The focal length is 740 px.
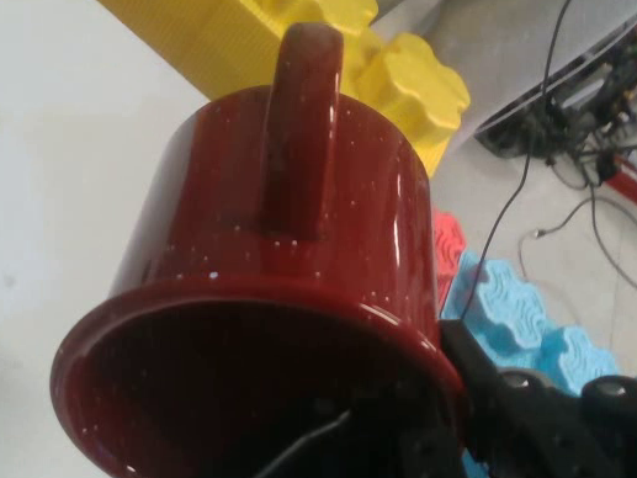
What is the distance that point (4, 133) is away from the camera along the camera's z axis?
41.6 cm

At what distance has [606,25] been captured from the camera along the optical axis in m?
0.81

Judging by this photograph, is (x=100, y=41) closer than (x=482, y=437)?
No

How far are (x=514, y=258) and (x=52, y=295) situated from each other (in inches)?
54.82

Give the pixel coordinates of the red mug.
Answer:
[274, 313]

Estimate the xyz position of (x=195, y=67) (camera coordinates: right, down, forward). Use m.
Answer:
(-0.135, -0.189, 0.816)

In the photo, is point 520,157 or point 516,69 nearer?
point 516,69

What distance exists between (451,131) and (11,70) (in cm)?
49.9

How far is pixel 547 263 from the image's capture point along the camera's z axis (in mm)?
1736

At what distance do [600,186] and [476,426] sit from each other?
6.917 ft

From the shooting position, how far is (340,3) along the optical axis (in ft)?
2.58

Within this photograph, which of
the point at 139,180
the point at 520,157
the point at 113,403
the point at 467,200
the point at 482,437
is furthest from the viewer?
the point at 520,157

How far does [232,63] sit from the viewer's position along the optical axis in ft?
2.63

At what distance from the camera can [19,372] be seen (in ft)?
1.17

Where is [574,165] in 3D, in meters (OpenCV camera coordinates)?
(0.699, -0.201, 2.067)

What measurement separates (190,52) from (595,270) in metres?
1.35

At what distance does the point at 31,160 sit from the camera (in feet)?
1.37

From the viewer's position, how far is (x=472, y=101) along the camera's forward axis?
36.37 inches
